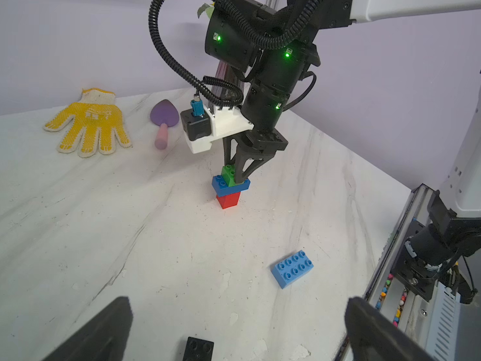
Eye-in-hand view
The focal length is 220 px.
The red brick — depth? No need to be exact. Tell me briefly. Answer: About 41 cm from the camera.
distance camera the black brick
No need to be exact. Answer in a sentence. Answer: Its depth is about 25 cm.
Find the yellow glove. Give the pixel, then the depth in cm. Answer: 88,123, 48 cm
